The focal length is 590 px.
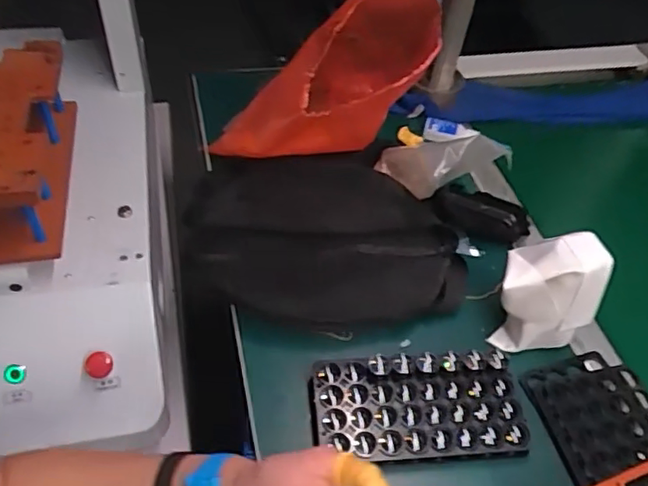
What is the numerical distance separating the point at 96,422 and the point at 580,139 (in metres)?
0.780

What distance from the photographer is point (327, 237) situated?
656 mm

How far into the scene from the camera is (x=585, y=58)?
40.29 inches

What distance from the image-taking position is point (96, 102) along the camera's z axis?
2.891 ft

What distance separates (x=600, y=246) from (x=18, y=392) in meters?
0.621

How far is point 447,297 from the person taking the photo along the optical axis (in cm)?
64.5

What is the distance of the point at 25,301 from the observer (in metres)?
0.638

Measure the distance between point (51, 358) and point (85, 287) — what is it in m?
0.085

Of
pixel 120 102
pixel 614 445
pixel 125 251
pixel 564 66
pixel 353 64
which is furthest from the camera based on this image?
pixel 564 66

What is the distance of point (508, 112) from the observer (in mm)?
896

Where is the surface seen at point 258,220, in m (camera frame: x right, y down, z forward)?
(-0.074, -0.025, 0.675)

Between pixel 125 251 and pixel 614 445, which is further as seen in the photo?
pixel 125 251

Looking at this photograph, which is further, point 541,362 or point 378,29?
point 378,29

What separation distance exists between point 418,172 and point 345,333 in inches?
9.45

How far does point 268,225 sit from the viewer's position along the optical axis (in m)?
0.676

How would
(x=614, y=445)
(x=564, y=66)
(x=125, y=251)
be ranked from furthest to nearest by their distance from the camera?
(x=564, y=66), (x=125, y=251), (x=614, y=445)

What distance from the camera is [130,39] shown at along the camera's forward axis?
0.852m

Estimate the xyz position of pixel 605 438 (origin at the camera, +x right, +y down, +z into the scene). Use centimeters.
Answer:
(26.3, 18.2, 55.1)

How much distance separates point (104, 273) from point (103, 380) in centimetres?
11.8

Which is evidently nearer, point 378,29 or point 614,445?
point 614,445

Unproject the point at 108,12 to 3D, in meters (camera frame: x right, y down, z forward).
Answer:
(-0.292, -0.313, 0.801)

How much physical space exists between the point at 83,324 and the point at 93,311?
0.016 m

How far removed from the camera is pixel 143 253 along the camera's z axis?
0.690 meters
